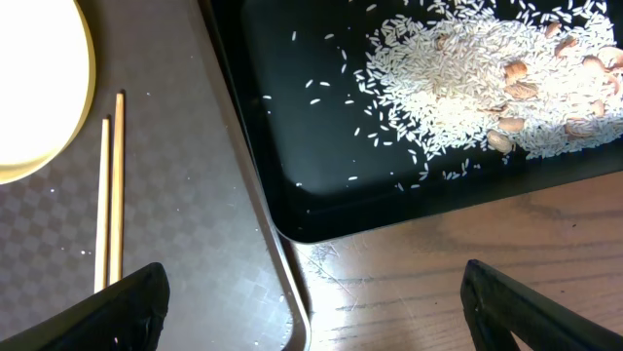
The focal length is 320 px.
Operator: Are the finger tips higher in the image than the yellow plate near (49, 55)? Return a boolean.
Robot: false
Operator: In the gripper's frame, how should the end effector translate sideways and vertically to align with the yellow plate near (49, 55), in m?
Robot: left by 0.195 m and up by 0.055 m
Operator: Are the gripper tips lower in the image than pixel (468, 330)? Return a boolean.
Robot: false
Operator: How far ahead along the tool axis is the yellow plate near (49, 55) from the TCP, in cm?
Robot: ~17.6 cm
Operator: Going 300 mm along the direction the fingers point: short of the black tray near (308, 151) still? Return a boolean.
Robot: false
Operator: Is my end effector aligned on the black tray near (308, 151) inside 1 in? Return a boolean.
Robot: true
